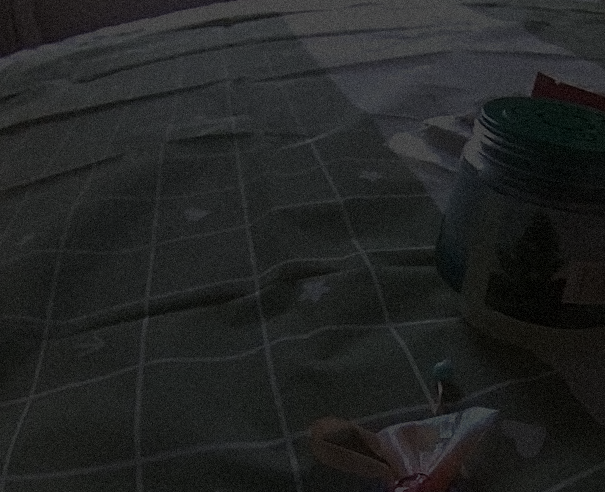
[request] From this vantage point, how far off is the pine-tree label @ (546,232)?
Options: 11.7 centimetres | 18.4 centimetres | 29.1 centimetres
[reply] 18.4 centimetres
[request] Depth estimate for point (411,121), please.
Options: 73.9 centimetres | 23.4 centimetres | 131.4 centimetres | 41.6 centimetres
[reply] 41.6 centimetres
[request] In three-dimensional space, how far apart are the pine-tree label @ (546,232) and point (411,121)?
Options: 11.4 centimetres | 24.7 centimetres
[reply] 24.7 centimetres
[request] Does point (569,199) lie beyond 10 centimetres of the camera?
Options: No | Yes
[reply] Yes
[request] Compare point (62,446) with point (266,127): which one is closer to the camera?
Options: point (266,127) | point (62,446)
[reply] point (62,446)
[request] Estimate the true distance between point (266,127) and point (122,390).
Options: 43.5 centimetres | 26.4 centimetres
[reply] 26.4 centimetres
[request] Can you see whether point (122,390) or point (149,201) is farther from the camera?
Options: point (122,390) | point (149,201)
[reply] point (149,201)
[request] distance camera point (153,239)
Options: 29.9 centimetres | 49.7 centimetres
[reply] 29.9 centimetres
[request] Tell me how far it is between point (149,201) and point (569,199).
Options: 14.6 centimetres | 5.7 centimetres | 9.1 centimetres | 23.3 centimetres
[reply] 23.3 centimetres
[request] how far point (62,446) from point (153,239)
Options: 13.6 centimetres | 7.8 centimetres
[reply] 13.6 centimetres
